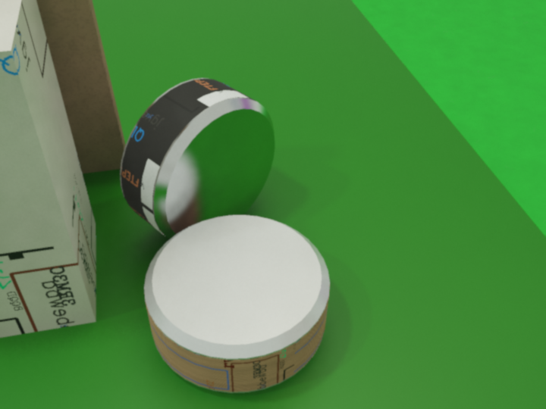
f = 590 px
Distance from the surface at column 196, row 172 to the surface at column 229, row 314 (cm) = 7.5cm
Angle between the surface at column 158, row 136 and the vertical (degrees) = 49 deg
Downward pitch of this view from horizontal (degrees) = 43 deg
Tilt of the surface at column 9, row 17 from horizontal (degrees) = 0 deg
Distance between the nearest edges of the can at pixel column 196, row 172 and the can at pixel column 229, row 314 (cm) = 0.5cm
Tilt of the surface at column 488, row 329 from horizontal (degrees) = 0 deg
